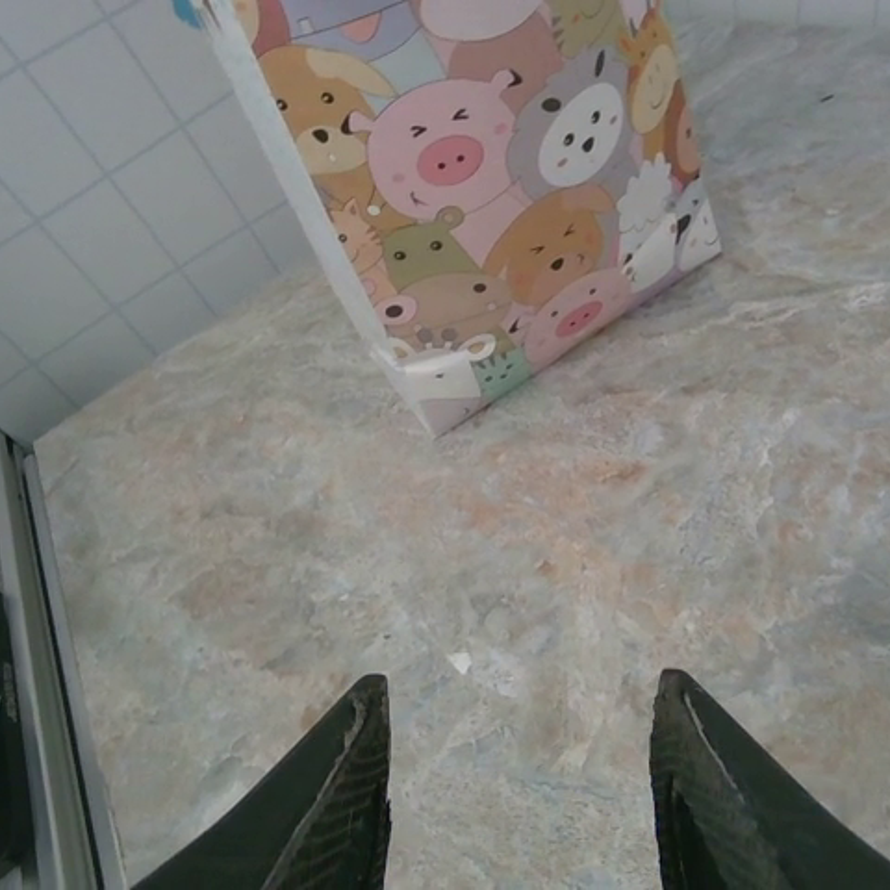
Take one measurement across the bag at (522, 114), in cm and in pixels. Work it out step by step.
True span ≈ 19.4 cm
Endpoints: (302, 225), (672, 40)
Span in the image = √((672 − 302)² + (225 − 40)²) = 414 px
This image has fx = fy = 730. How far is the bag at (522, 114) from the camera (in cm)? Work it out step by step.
Depth = focal length × true span ÷ span in the image = 730 × 19.4 ÷ 414 = 34.2 cm
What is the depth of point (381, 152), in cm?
30.2
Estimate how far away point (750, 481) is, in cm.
32.4
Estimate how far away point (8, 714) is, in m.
0.371
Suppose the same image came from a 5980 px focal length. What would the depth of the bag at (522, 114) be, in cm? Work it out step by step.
Depth = focal length × true span ÷ span in the image = 5980 × 19.4 ÷ 414 = 280.2 cm
